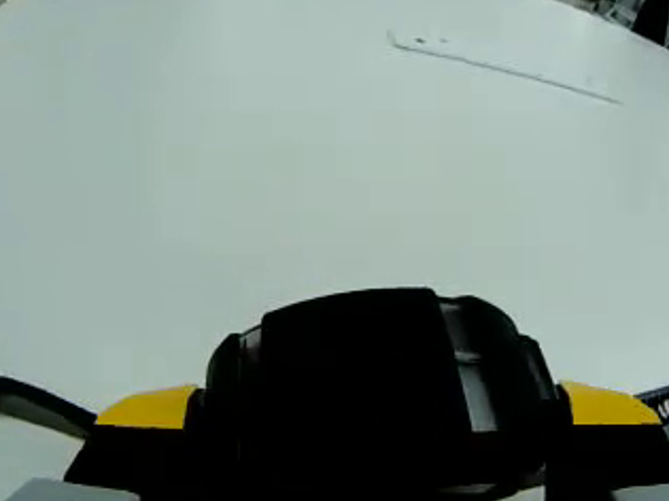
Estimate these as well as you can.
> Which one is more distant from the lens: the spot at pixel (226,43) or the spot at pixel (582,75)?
spot at pixel (582,75)
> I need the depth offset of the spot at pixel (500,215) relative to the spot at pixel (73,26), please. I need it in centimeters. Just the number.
-7.4
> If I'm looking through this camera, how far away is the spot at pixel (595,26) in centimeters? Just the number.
80.9
